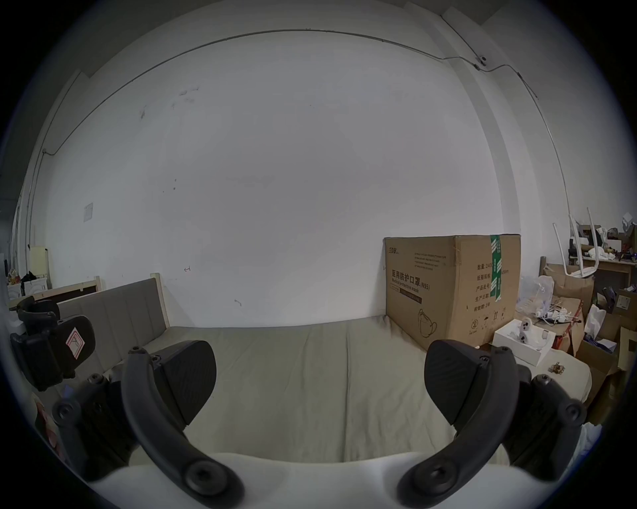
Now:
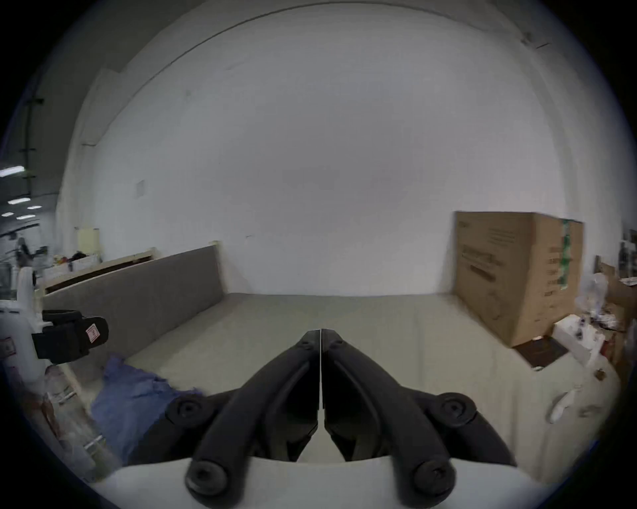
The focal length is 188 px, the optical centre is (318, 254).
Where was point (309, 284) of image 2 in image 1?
[246, 316]
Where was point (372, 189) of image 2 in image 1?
[302, 222]
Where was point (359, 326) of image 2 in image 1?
[291, 354]
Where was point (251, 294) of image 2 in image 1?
[192, 326]
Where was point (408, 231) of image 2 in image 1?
[338, 261]
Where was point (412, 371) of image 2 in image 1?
[341, 395]
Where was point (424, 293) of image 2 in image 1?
[358, 317]
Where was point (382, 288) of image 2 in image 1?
[316, 316]
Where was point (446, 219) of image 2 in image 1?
[377, 246]
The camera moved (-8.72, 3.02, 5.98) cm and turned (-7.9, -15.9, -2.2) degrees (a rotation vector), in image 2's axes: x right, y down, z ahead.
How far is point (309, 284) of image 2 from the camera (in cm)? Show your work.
In image 1: (246, 316)
Lens distortion: small
Without the rotation = (246, 316) rotated by (7.9, 15.9, 2.2) degrees = (301, 284)
Disparity in x = 301 − 309 = -8 px, too small to triangulate
Estimated depth ≈ 113.5 cm
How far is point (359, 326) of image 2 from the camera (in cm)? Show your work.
In image 1: (291, 354)
Lens distortion: too large to triangulate
Estimated depth ≈ 76.3 cm
